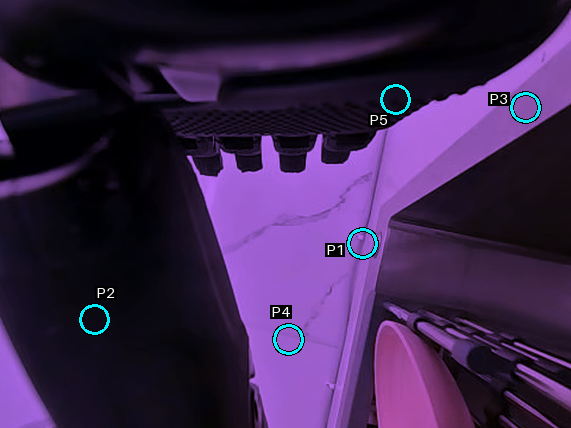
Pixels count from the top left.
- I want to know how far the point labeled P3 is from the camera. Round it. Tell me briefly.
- I'd estimate 0.12m.
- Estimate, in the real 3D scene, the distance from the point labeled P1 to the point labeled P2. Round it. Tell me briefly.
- Best guess: 0.47m.
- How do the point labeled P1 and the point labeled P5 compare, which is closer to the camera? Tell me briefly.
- Should be the point labeled P5.
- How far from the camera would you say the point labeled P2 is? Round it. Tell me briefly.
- It's 0.05m away.
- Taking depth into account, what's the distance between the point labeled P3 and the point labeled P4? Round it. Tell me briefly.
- It's about 0.44m.
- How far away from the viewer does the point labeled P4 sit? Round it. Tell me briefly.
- I'd estimate 0.50m.
